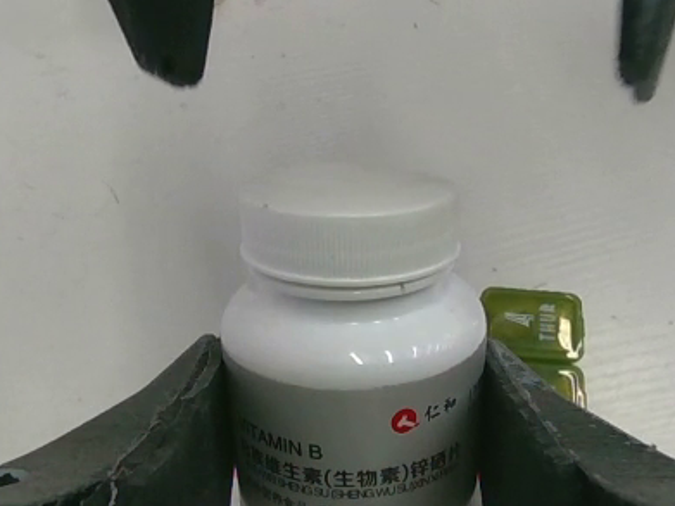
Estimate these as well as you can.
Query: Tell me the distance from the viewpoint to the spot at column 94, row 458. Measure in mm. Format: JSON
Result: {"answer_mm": 83}
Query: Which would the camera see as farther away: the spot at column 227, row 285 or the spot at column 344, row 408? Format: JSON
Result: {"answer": "spot at column 227, row 285"}
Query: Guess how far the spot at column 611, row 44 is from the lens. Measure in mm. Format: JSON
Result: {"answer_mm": 345}
